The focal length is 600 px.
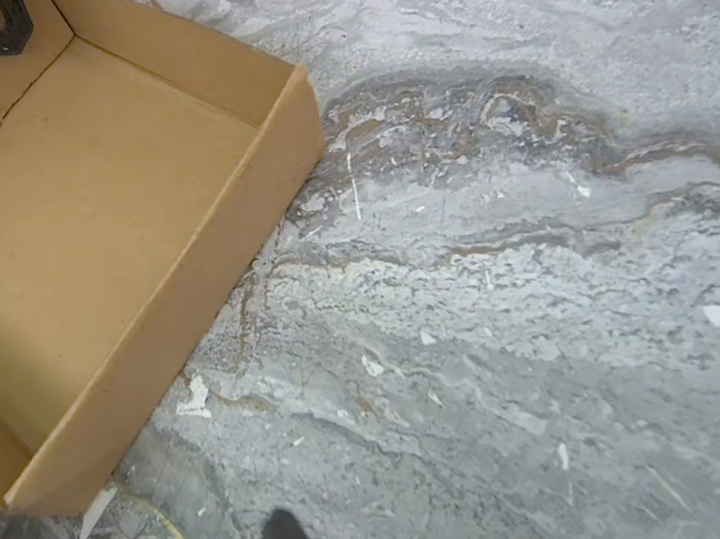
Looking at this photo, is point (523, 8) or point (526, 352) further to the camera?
point (523, 8)

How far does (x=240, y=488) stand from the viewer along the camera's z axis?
0.199 meters

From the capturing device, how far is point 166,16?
21.0 centimetres

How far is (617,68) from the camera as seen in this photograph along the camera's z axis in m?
0.250

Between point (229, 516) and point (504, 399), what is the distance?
91 mm

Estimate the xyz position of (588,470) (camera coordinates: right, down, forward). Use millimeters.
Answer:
(57, 51, 204)

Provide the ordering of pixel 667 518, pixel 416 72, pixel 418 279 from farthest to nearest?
pixel 416 72 > pixel 418 279 > pixel 667 518

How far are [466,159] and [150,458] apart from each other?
5.94 inches

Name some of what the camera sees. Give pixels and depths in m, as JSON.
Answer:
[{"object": "paper box", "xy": [92, 219], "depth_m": 0.232}]

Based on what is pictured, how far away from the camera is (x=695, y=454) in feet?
0.678

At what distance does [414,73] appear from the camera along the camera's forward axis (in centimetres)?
25.3

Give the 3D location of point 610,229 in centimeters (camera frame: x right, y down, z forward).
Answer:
(7.4, -1.4, 22.9)

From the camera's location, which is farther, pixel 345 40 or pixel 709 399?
pixel 345 40

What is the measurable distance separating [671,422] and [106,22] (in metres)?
0.236

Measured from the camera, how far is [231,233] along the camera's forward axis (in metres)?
0.196

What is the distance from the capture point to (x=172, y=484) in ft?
0.653

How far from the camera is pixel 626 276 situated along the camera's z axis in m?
0.224

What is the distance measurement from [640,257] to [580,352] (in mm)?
35
